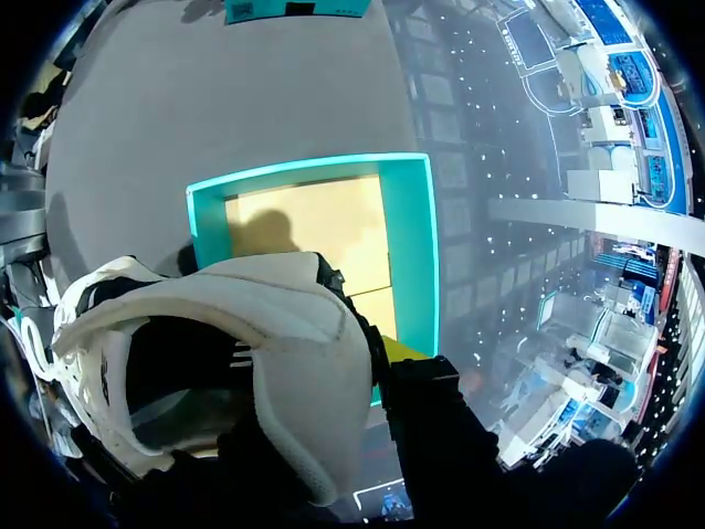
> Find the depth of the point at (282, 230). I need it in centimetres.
37.0
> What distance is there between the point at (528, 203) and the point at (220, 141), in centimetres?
78.1
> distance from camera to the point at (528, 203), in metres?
0.534
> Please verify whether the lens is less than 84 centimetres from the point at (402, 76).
yes
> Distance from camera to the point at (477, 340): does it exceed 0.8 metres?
no
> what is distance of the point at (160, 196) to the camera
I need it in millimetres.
298
